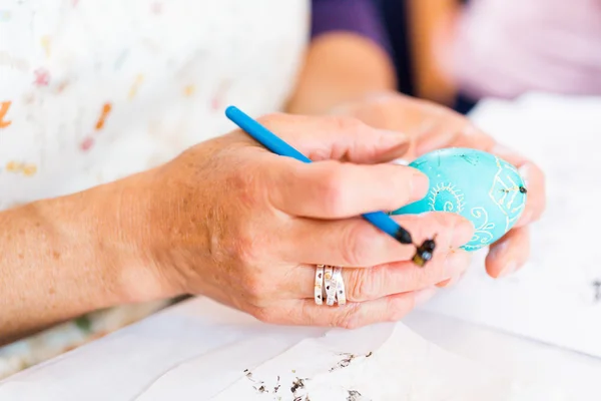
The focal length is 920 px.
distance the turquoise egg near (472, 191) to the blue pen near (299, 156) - 81 mm
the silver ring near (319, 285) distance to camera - 411 mm
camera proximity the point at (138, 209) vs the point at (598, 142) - The point at (138, 209)
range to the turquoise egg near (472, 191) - 427 mm
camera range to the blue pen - 425 mm
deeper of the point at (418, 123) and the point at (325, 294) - The point at (418, 123)
